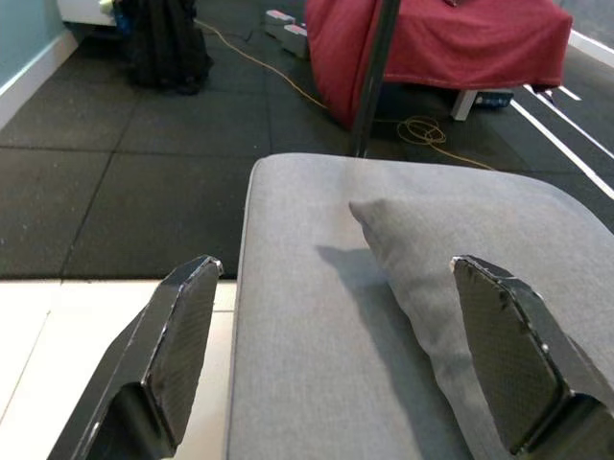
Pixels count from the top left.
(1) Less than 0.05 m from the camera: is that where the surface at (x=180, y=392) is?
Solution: no
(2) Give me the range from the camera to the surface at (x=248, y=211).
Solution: approximately 0.527 m
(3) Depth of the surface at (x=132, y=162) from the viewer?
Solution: approximately 1.079 m
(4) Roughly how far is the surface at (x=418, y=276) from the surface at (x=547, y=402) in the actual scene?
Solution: approximately 0.272 m
